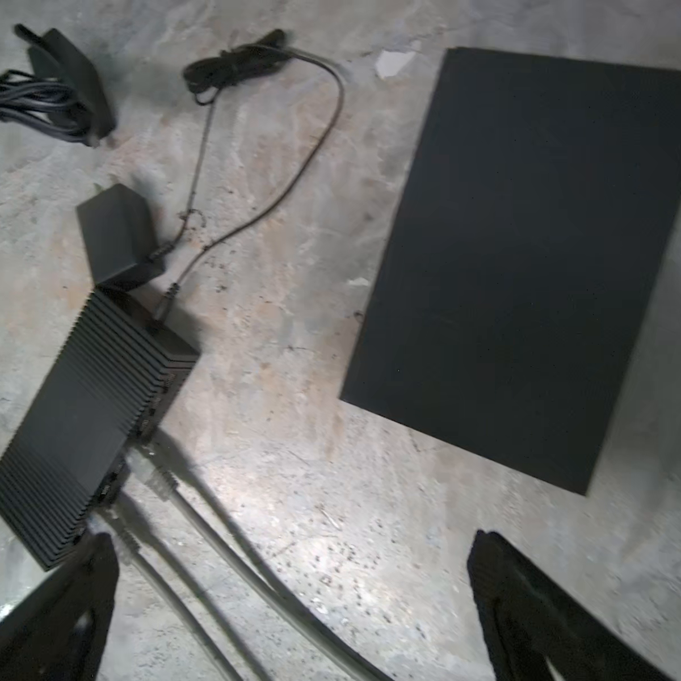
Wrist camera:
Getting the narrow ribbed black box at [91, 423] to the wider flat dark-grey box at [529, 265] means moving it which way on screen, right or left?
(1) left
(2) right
2

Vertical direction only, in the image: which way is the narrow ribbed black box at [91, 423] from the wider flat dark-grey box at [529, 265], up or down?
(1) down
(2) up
1

